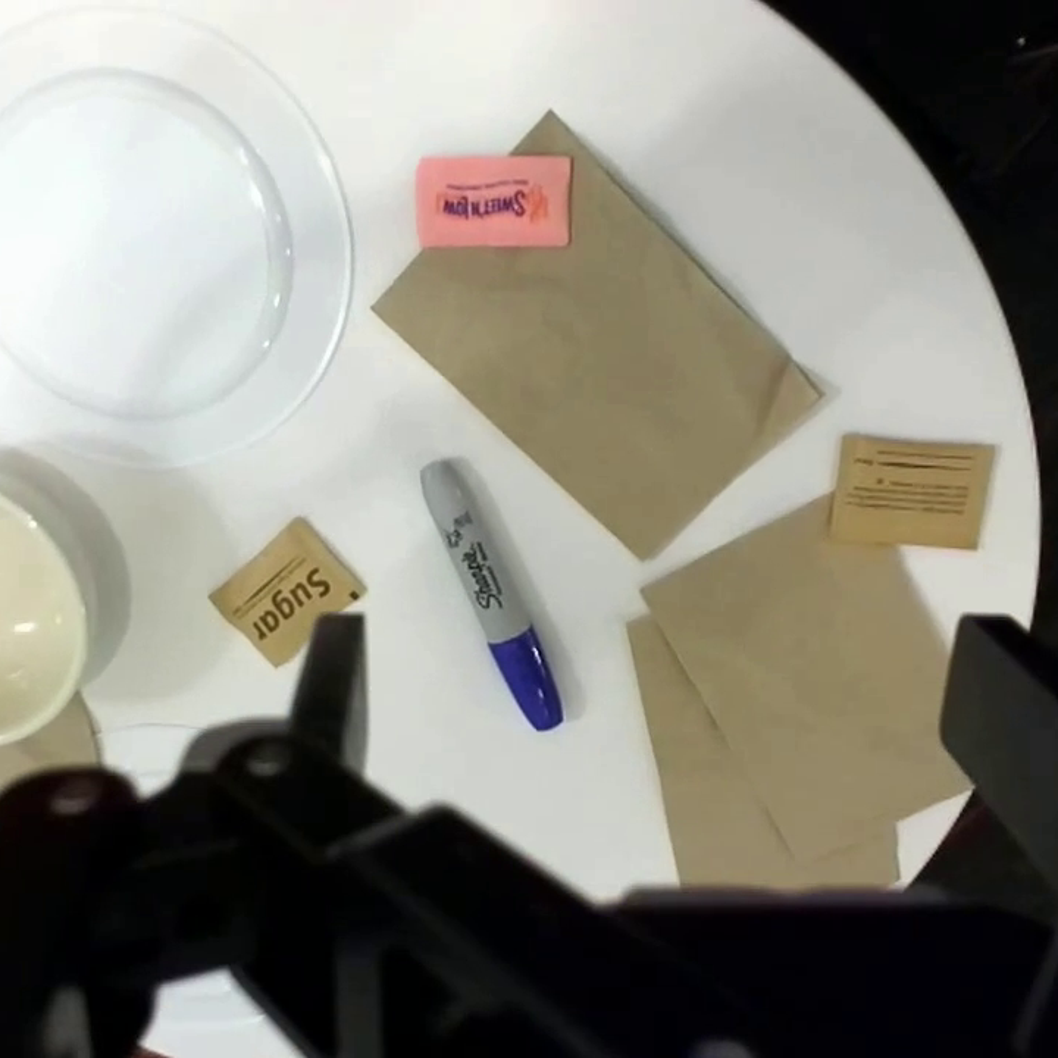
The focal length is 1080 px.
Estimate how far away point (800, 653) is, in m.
0.495
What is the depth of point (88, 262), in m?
0.461
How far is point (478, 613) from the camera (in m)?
0.491
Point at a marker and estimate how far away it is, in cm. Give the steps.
Pixel: (476, 566)
Endpoints: (436, 462), (551, 729)
Span in pixels = sqrt((551 - 436)**2 + (729 - 462)**2) = 291 px
Real span ~ 13.7 cm
Depth = focal length * real span / span in pixels = 1080 * 13.7 / 291 = 50.8 cm
